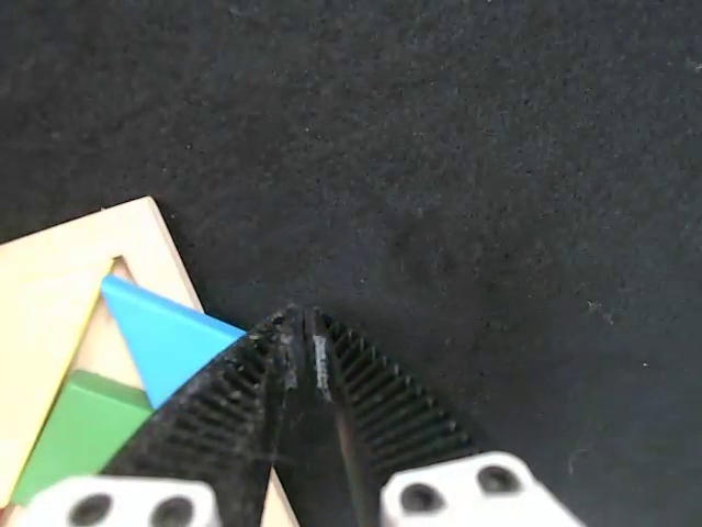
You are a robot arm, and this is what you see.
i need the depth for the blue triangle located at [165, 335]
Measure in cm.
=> 12.5
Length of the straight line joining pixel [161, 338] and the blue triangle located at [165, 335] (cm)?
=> 0.1
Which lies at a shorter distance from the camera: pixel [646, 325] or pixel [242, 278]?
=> pixel [242, 278]
